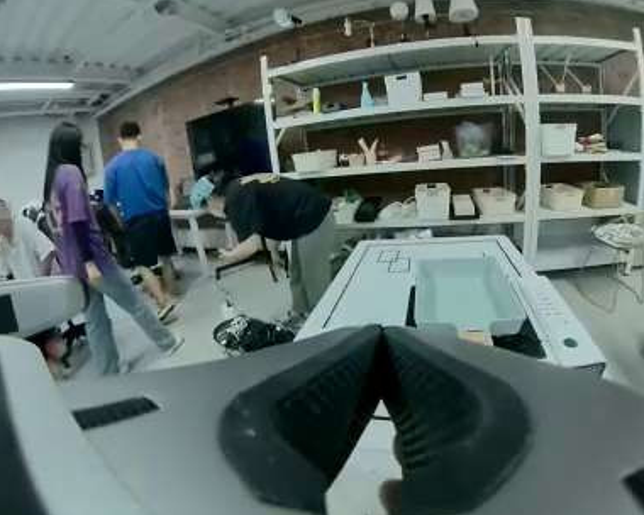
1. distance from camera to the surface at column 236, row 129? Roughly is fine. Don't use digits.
Two hundred forty-one centimetres
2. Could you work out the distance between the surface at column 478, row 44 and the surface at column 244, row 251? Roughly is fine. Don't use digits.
One hundred ninety-five centimetres
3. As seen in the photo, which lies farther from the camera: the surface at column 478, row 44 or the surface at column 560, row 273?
The surface at column 560, row 273
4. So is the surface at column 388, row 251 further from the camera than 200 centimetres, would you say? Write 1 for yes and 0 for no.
0
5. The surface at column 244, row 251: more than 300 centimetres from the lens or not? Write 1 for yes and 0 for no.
0
